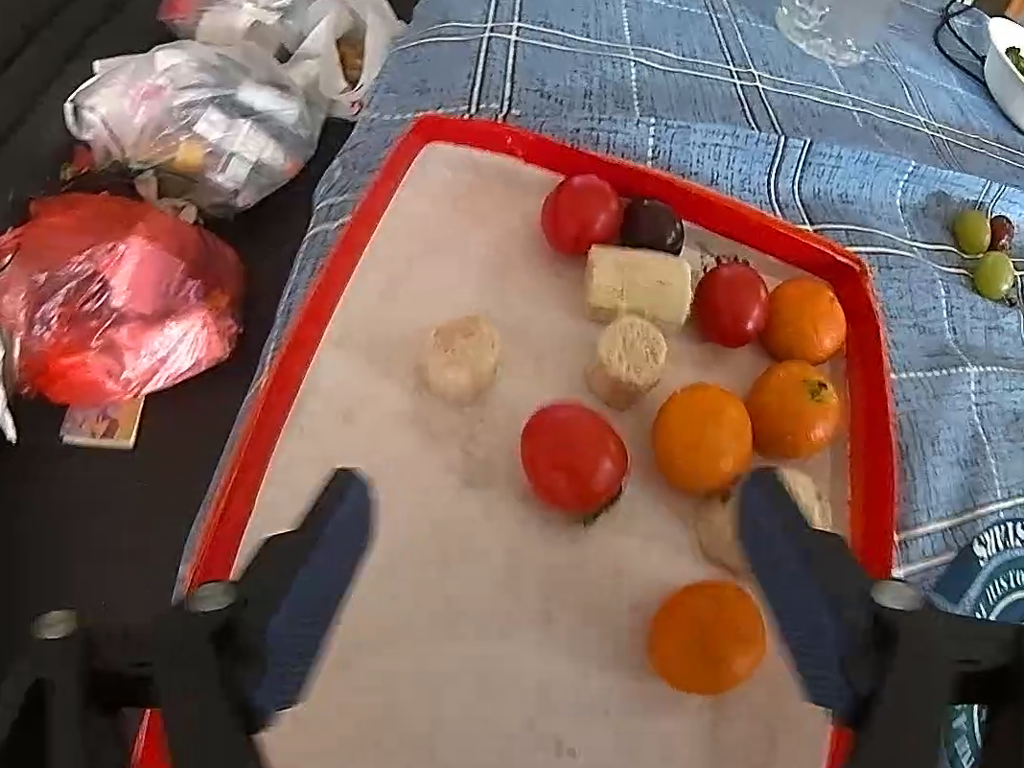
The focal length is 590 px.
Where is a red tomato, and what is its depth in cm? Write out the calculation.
Position in the image: (584, 210)
Edges: (543, 230), (618, 197)
Span in the image = √((618 - 543)² + (230 - 197)²) = 82 px
True span ≈ 3.1 cm
Depth = focal length · true span / span in the image = 590 · 3.1 / 82 = 22.3 cm
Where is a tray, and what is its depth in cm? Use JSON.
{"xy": [483, 760], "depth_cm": 13.7}
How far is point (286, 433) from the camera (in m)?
0.171
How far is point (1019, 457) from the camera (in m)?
0.221
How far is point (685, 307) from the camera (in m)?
0.203
